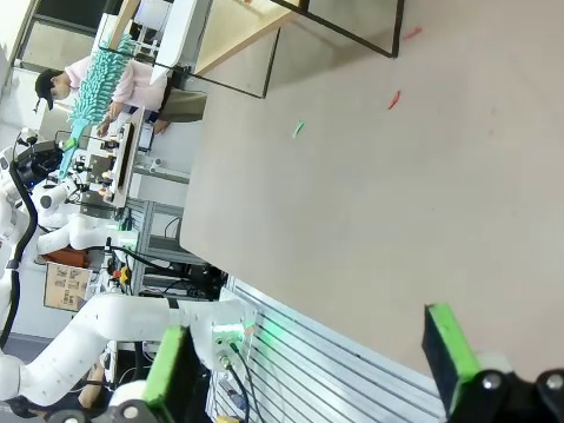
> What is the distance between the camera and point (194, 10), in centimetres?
173.9
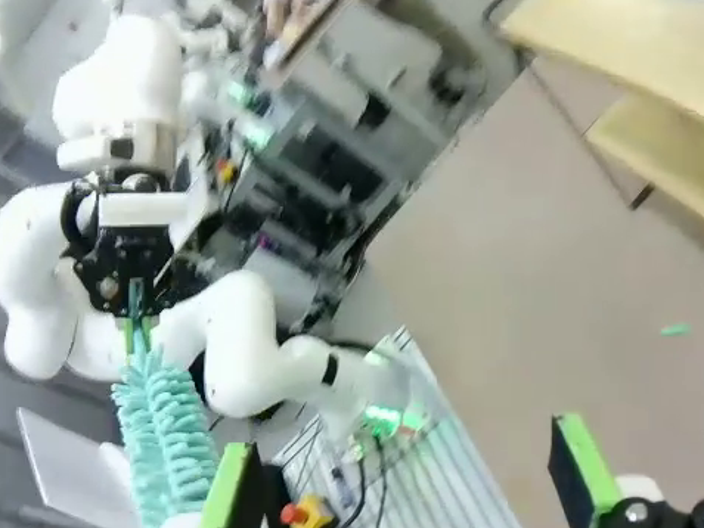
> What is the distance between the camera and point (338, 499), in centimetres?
99.1
